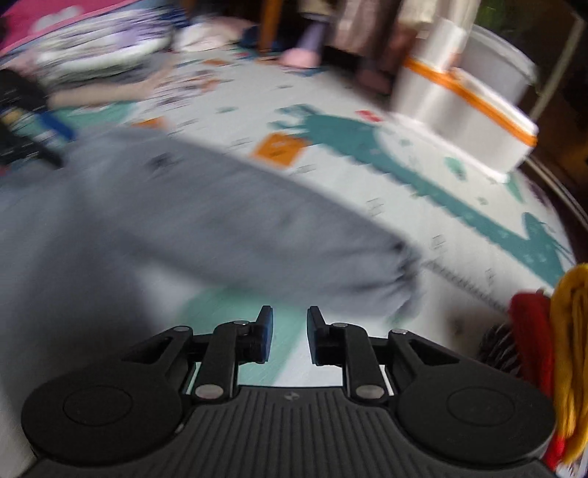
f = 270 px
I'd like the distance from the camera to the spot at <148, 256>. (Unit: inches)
roughly 8.6 in
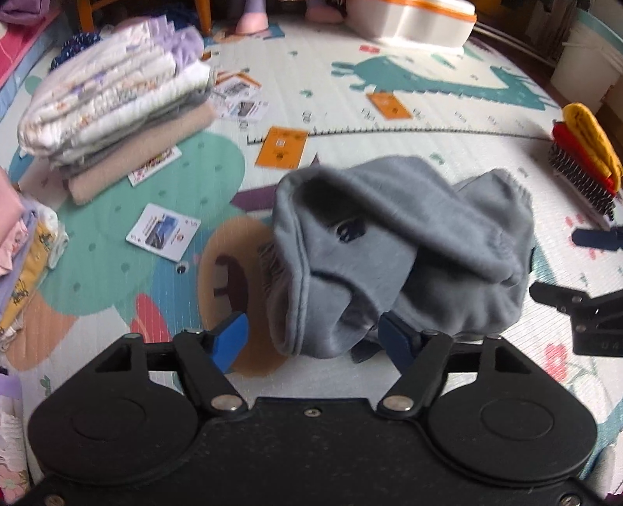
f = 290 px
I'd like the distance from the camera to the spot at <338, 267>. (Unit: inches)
roughly 8.2 in
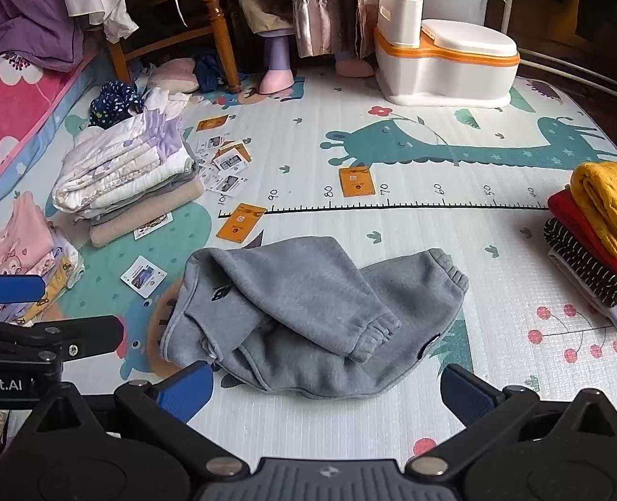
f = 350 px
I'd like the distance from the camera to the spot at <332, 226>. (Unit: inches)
roughly 22.5 in
